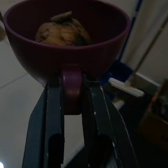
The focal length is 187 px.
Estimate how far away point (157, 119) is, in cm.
80.6
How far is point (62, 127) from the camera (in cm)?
6.6
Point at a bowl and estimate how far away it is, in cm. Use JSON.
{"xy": [67, 37], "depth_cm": 13.7}
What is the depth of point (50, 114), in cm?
7.1
